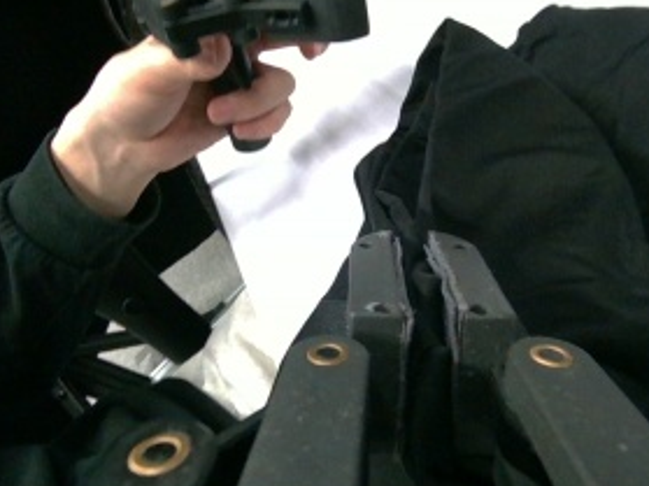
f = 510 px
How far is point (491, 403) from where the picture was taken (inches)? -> 2.9 inches
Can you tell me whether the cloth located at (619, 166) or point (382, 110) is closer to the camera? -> The cloth located at (619, 166)
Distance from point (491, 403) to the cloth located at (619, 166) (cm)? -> 11.5 centimeters
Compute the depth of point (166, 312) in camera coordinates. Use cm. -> 55.8 centimeters
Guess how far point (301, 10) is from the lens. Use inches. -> 6.7 inches
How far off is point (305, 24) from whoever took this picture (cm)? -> 17.5 centimeters
